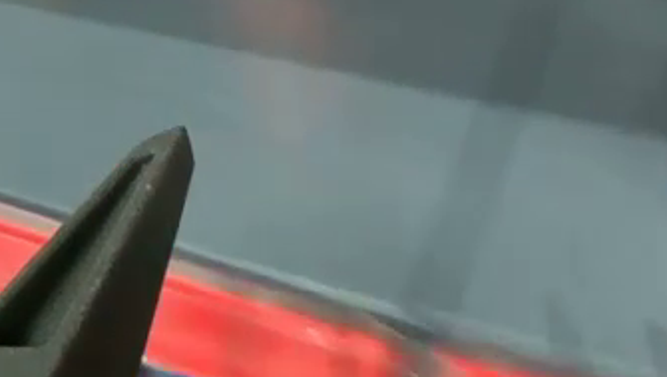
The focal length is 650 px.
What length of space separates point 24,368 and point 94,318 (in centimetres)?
1.2

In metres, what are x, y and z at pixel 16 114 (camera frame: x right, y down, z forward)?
(-0.141, -0.033, 0.307)

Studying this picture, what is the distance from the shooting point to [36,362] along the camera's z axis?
0.08m

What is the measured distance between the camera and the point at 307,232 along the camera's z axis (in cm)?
23.7

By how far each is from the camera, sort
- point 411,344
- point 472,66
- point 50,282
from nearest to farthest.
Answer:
point 50,282 → point 411,344 → point 472,66

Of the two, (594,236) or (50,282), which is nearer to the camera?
(50,282)

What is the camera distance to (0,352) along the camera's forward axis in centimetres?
7.9

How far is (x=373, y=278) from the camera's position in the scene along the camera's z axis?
0.720 ft

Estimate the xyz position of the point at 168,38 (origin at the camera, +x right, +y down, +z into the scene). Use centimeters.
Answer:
(-8.5, -7.8, 34.5)

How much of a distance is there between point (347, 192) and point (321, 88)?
0.07m

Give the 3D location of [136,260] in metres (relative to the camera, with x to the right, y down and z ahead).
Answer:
(-0.029, 0.011, 0.101)

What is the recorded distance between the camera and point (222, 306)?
0.798 feet

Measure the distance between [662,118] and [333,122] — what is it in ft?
0.46

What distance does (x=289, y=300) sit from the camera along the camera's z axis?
0.23 m

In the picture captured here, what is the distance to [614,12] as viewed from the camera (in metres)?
0.32

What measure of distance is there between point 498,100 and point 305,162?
9.0 cm

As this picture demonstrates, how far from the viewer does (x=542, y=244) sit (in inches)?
8.66

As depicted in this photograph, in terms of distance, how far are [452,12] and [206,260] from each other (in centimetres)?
18.9

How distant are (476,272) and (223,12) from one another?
0.714 feet

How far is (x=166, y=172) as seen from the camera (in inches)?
4.53

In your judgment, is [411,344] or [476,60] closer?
[411,344]

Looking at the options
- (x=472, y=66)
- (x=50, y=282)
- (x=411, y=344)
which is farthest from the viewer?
(x=472, y=66)

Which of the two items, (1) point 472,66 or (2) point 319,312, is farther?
(1) point 472,66
